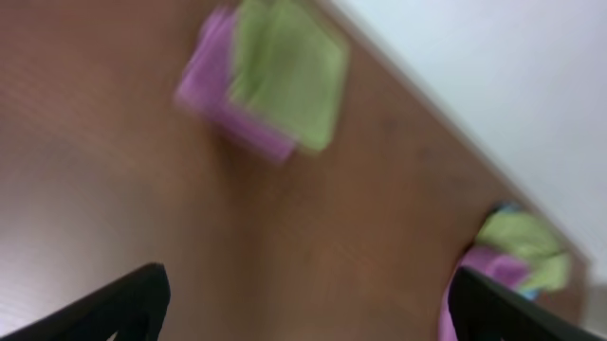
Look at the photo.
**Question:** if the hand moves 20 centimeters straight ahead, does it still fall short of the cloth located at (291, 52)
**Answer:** Yes.

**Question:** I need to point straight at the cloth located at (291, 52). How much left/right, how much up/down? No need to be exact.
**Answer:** 2 centimeters left / 4 centimeters up.

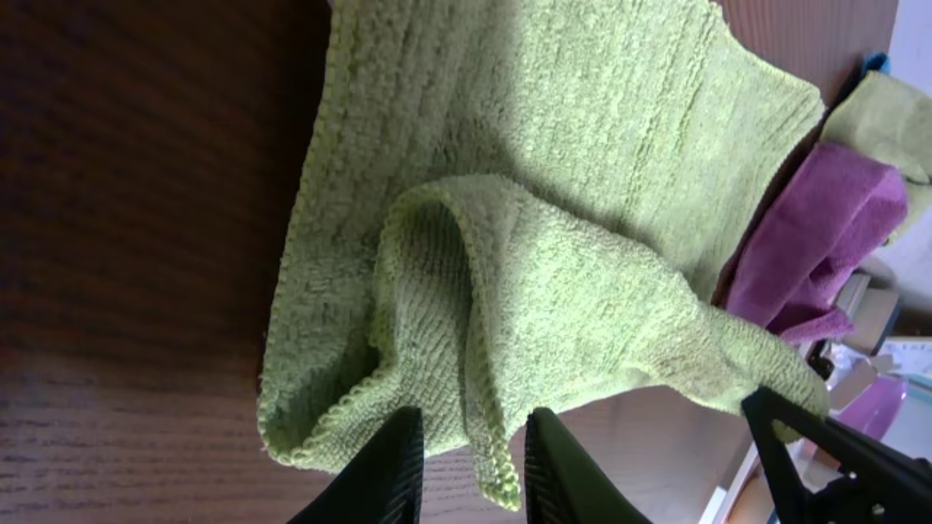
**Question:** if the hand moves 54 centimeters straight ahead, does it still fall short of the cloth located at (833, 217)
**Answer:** No.

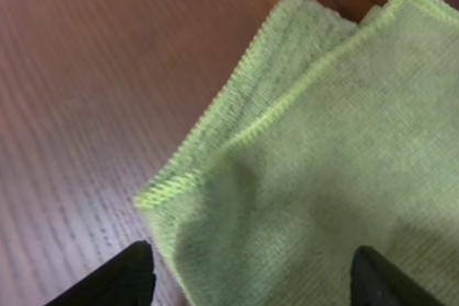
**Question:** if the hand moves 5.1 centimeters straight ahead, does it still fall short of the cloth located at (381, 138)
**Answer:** No.

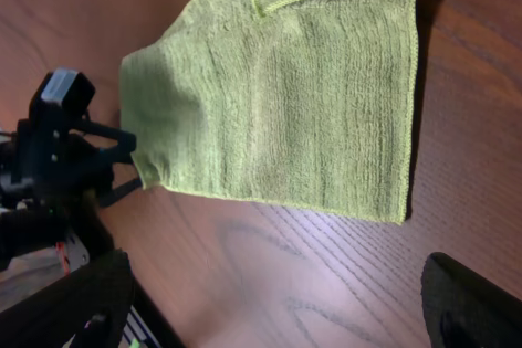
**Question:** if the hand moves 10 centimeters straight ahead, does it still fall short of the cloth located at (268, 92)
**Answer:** Yes.

